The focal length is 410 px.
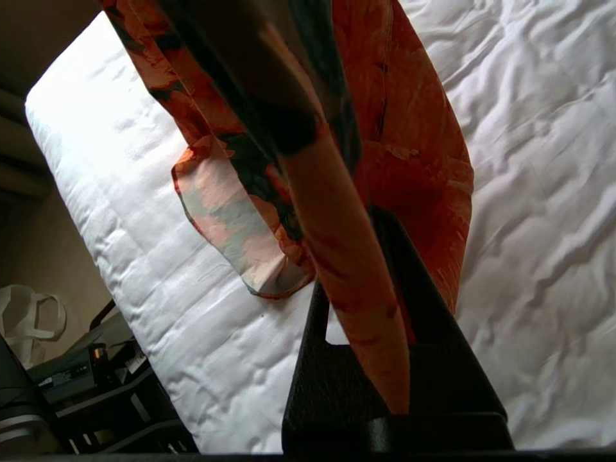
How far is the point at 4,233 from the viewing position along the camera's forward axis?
159.7cm

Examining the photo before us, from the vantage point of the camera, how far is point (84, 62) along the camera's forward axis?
2.515 feet

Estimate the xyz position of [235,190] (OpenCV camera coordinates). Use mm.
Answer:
(-103, -58, 589)

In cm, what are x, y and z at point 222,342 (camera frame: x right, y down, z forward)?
(-11.4, 14.9, 55.2)

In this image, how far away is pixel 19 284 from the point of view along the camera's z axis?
145.9cm

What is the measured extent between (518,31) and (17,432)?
736mm

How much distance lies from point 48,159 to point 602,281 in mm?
863

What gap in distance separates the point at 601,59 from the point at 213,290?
562 mm

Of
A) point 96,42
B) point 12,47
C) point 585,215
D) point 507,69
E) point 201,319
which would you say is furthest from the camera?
point 12,47

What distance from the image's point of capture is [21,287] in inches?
57.69

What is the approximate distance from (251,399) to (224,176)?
1.005 ft

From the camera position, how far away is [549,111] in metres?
0.463

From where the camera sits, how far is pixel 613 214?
1.372ft

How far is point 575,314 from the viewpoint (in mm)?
412

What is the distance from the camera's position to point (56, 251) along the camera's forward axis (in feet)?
4.911

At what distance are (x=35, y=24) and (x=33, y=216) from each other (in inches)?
26.22

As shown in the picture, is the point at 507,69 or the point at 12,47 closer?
the point at 507,69

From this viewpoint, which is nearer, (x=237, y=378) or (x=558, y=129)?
(x=558, y=129)

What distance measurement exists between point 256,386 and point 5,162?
4.624 ft

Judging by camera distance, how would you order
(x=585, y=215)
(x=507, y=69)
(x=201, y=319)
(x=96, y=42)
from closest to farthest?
(x=585, y=215) → (x=507, y=69) → (x=201, y=319) → (x=96, y=42)

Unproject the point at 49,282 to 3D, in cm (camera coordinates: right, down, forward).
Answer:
(-90.7, 17.9, 147.8)

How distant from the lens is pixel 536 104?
469mm
